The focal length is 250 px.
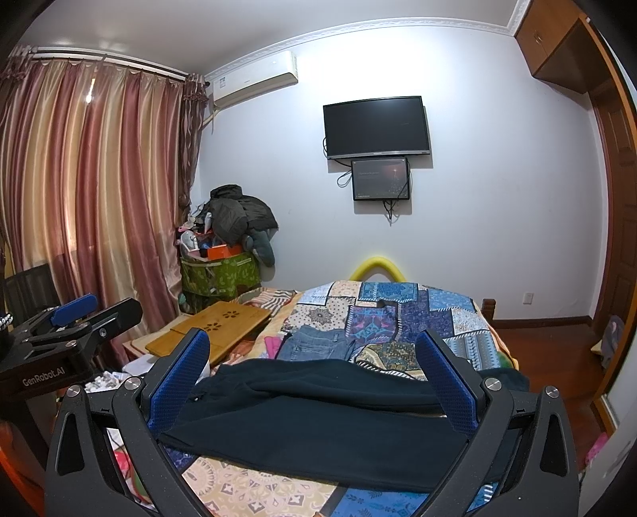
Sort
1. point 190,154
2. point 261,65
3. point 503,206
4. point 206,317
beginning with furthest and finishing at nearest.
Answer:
1. point 190,154
2. point 261,65
3. point 503,206
4. point 206,317

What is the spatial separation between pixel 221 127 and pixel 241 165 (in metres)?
0.497

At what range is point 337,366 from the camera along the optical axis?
546 millimetres

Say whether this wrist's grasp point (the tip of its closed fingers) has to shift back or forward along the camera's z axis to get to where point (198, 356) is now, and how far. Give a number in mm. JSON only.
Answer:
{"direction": "back", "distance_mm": 35}

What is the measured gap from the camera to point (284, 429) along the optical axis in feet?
1.114

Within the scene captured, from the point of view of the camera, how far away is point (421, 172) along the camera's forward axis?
1.488 m

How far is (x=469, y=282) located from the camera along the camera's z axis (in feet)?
5.030

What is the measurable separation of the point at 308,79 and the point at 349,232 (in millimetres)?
1314

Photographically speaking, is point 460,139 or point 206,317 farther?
point 460,139

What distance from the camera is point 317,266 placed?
1.969 meters

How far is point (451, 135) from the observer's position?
52.35 inches

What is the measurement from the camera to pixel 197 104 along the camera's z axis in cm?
186.3

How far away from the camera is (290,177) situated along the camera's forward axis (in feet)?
6.126

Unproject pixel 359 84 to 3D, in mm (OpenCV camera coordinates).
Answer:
(360, -1347, 1458)

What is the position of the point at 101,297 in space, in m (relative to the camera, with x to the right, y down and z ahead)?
(-1.407, 0.226, 1.191)

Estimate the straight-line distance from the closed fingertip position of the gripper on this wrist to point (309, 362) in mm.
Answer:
503

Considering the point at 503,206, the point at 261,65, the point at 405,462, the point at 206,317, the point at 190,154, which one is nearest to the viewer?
the point at 405,462

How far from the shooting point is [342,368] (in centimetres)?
53.8

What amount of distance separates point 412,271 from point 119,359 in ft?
7.252

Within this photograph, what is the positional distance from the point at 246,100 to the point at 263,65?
1.252 feet

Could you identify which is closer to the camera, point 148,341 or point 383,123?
point 148,341

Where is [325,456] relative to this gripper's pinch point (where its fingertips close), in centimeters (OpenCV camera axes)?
(2.0, 24.7, 15.0)

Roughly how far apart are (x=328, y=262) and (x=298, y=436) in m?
1.633

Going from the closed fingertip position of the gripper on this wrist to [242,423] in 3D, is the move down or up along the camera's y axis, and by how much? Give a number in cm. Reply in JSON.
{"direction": "down", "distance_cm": 24.0}

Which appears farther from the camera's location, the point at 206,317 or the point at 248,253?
the point at 248,253

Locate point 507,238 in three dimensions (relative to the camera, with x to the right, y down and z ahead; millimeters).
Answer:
(1411, -184, 1341)

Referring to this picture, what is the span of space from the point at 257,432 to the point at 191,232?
199.6 centimetres
